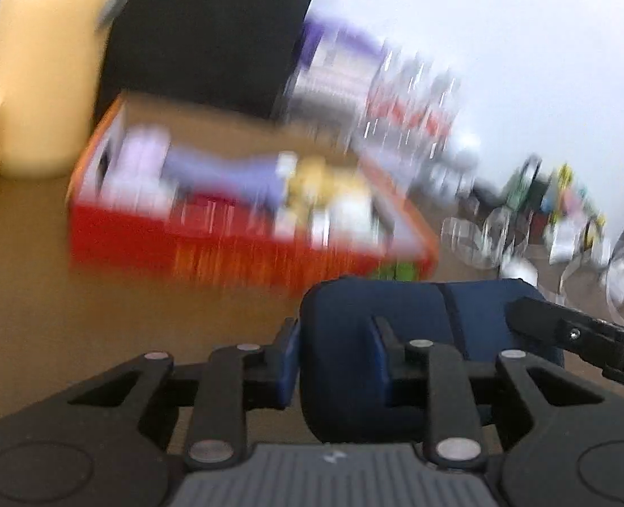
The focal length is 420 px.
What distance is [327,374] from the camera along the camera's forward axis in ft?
0.47

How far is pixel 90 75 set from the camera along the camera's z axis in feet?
1.22

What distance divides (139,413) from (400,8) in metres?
0.68

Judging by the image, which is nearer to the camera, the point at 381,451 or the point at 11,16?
the point at 381,451

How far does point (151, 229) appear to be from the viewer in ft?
0.96

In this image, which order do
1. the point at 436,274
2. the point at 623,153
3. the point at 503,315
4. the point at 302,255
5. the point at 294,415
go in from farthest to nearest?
1. the point at 623,153
2. the point at 436,274
3. the point at 302,255
4. the point at 294,415
5. the point at 503,315

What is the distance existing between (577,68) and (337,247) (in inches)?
28.31

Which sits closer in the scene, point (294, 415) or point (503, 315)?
point (503, 315)

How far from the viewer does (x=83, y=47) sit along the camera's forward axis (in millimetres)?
338

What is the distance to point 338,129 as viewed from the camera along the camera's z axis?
575mm

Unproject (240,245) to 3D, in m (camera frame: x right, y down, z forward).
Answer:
(-0.055, -0.006, 0.321)

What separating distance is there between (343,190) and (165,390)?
1.361ft

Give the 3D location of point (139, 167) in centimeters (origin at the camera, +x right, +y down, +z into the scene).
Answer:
(-16.7, -8.1, 38.0)

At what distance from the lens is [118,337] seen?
271mm

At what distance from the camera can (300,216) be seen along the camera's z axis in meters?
0.48

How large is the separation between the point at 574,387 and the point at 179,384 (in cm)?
9.0

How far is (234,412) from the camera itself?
2.90 inches

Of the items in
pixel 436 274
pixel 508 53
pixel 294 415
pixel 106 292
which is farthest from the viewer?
pixel 508 53

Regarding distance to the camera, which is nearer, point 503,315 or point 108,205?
point 503,315

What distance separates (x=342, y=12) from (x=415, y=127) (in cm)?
22.4

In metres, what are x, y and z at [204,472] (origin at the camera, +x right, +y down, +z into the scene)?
(-0.016, 0.033, 0.056)

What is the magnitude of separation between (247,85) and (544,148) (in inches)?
25.05

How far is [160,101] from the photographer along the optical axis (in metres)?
0.52
